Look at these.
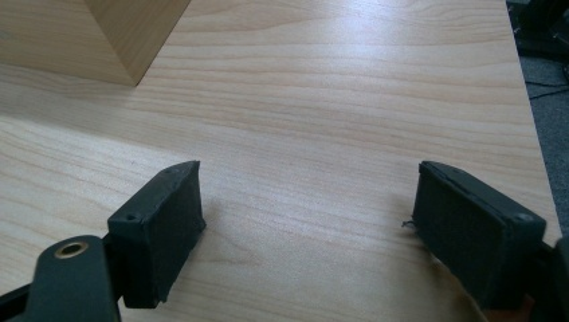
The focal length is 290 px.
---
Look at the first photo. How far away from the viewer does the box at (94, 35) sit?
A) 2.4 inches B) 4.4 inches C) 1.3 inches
B
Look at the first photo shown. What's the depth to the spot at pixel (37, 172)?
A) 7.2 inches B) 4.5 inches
B
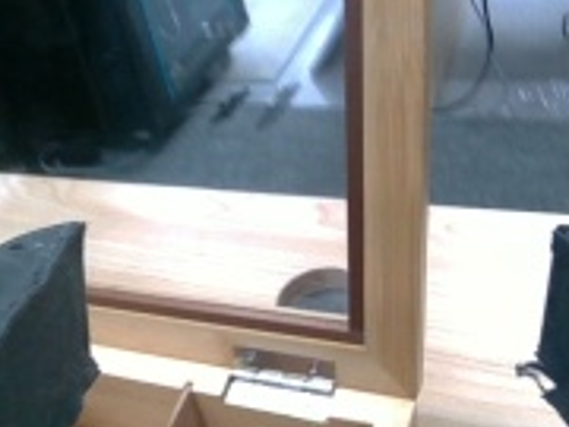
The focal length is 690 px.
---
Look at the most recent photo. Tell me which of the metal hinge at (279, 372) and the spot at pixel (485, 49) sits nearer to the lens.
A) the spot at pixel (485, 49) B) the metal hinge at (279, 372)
B
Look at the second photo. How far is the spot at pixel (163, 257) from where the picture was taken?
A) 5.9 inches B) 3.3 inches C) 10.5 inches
C
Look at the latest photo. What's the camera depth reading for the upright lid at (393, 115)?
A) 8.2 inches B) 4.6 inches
A
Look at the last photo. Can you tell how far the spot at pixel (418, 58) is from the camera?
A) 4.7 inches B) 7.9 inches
B
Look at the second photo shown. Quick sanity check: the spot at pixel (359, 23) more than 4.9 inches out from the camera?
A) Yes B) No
A
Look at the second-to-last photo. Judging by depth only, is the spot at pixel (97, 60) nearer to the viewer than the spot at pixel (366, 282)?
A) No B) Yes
A
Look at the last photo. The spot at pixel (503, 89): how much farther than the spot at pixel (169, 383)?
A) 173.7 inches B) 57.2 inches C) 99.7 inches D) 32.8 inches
B
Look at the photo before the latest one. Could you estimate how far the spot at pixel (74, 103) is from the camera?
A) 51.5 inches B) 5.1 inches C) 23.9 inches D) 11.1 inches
B
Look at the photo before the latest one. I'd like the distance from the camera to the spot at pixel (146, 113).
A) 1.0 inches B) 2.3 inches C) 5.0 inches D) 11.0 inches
C
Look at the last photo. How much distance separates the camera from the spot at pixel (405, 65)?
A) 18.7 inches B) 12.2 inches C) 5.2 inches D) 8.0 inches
D
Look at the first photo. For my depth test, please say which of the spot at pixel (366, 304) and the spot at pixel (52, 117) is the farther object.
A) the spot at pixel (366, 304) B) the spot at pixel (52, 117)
B
